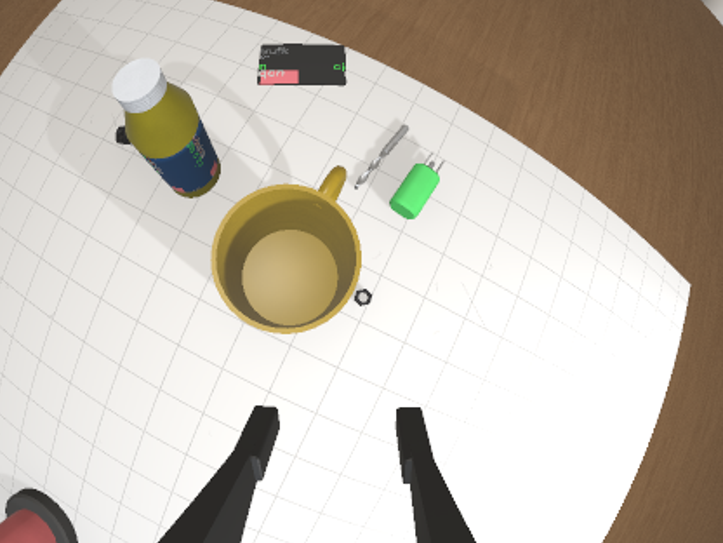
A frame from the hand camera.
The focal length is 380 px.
<question>Tell me whether the jaws would still fall short of the charger seen at (x=416, y=190) once pushed 30 cm along their axis.</question>
<answer>no</answer>
<question>Determine the left-right offset of the drill bit seen at (x=383, y=154) from the fingertips.</question>
<answer>right 2.7 cm</answer>
<question>if the hand moves 6 cm straight ahead, does it still fall short of the bottle seen at (x=165, y=129)</question>
<answer>yes</answer>
<question>How far ahead of the fingertips is the drill bit seen at (x=383, y=154), measured along the gripper's pointing direction?</question>
<answer>approximately 23.0 cm</answer>
<question>Calculate the end-effector-frame translation, excluding approach, that aligns the gripper with the mug seen at (x=287, y=256).</question>
<answer>left 5.3 cm and up 2.6 cm</answer>
